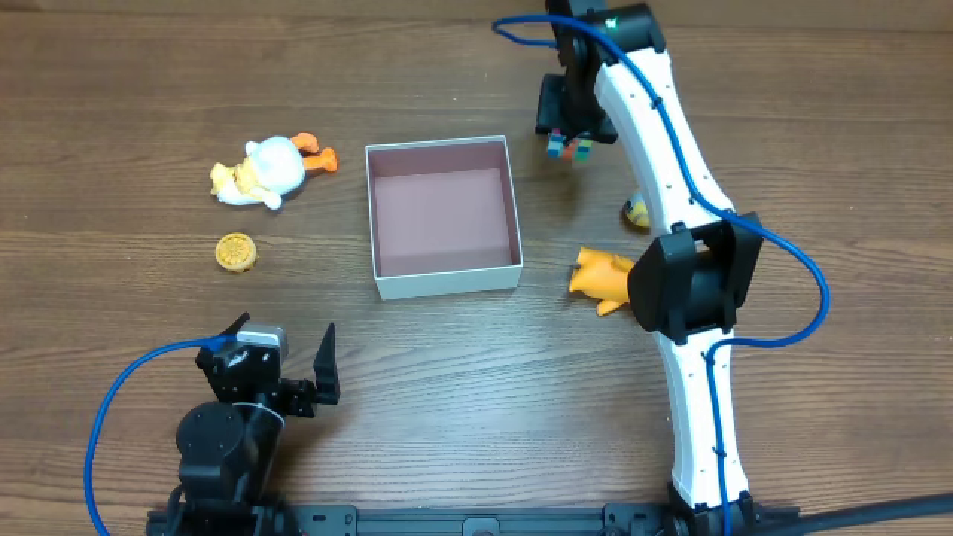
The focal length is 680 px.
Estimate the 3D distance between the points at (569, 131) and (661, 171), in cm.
24.6
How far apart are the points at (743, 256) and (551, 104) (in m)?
0.330
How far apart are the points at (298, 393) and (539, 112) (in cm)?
42.6
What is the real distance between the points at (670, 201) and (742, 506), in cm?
33.3
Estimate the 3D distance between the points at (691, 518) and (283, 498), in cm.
42.5
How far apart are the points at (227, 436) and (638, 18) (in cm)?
53.0
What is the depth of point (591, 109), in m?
0.771
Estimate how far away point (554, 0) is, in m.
0.733
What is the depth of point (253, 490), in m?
0.639
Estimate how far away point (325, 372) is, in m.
0.709
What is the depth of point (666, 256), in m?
0.563
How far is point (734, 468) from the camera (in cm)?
68.2
